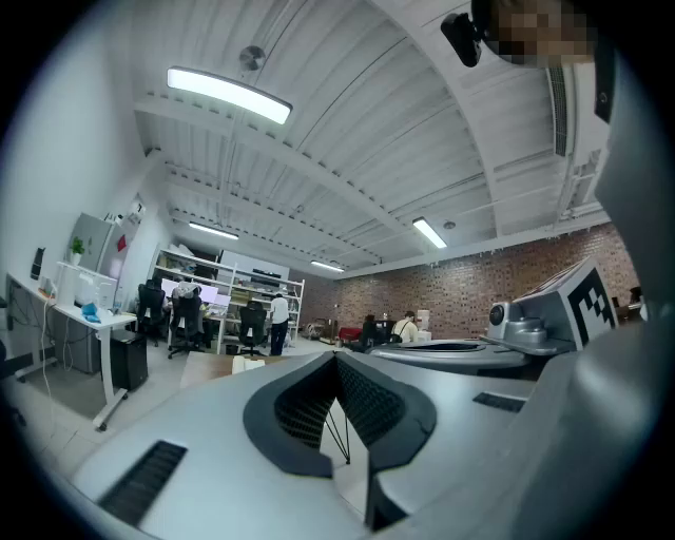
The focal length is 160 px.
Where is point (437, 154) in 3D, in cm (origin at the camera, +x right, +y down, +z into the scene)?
(118.3, -133.1, 145.2)

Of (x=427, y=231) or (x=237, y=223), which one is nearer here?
(x=427, y=231)

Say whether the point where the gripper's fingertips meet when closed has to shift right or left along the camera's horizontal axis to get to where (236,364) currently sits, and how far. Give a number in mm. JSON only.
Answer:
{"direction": "left", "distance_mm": 461}

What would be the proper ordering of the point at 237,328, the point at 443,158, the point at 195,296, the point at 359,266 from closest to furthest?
the point at 443,158 < the point at 195,296 < the point at 237,328 < the point at 359,266

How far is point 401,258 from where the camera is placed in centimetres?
448.6

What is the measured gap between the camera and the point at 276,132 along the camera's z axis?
4.600ft

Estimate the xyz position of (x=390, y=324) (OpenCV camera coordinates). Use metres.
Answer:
(1.289, 1.353, 3.549)

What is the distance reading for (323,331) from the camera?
221.73 inches

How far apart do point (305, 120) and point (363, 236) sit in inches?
103.85

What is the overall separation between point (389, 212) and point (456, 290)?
214.6 centimetres

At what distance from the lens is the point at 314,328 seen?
5.592 metres

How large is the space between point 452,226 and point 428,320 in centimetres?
185.0

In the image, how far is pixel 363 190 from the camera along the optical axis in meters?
2.250

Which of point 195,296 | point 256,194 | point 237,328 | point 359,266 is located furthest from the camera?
point 359,266

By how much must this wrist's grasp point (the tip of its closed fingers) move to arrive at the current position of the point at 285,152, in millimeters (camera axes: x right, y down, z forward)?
(-604, -1399, 1463)

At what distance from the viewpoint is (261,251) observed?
4.426 m

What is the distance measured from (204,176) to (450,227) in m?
4.113

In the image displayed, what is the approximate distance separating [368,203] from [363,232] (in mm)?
1110

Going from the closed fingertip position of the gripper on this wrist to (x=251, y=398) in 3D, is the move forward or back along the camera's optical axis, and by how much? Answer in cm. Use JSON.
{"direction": "back", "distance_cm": 3.7}

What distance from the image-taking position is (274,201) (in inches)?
104.71

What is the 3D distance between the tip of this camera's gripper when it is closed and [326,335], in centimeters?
587.5

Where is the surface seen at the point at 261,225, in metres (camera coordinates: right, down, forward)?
(-1.779, -1.001, 3.490)

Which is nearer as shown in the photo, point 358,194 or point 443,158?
point 443,158

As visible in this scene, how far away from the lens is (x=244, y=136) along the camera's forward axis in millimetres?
1287

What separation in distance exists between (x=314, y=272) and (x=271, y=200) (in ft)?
10.588

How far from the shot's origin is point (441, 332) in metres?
2.823

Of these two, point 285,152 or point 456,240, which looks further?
point 456,240
